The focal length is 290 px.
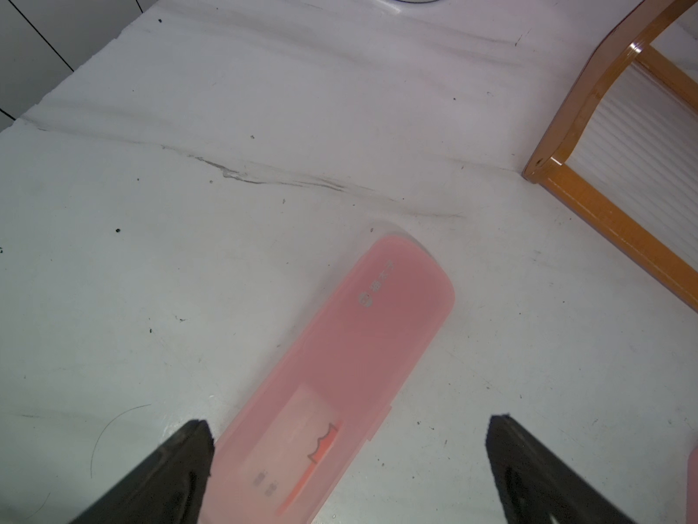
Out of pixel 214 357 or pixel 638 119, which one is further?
pixel 638 119

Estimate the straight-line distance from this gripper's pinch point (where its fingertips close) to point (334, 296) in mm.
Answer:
121

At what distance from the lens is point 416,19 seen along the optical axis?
0.27 meters

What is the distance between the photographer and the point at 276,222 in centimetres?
21.8

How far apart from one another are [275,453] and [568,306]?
0.25 meters

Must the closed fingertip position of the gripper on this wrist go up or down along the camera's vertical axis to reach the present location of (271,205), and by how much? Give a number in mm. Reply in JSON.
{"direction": "up", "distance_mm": 91}

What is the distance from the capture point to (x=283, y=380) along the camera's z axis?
0.647ft

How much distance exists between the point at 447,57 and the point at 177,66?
230 mm

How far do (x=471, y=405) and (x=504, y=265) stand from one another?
0.348 feet

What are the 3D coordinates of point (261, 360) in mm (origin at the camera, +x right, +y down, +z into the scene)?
(-60, 64, 200)

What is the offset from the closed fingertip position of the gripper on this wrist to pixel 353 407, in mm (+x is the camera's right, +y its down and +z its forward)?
(6, 44, 109)

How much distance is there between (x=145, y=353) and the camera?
0.19 m

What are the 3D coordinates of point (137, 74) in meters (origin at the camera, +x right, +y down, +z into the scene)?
(-0.161, -0.134, 0.218)

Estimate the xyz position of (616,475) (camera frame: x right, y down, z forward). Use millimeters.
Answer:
(207, 155, 235)

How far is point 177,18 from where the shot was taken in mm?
231

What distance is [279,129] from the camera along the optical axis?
0.757ft

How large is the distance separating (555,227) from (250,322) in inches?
10.31

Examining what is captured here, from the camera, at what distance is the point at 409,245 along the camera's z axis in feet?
0.77

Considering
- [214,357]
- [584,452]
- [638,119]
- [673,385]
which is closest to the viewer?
[214,357]

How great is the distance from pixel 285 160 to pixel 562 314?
25.3 cm

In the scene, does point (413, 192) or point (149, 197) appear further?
point (413, 192)

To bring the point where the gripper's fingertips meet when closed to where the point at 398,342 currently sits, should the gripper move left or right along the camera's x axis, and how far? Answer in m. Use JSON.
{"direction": "right", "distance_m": 0.039}

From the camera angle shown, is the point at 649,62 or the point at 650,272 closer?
the point at 650,272

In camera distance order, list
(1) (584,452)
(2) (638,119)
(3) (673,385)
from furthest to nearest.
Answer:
(2) (638,119), (3) (673,385), (1) (584,452)

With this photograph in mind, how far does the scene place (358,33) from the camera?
0.26 m

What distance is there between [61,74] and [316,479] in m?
0.33

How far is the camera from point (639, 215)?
27.3cm
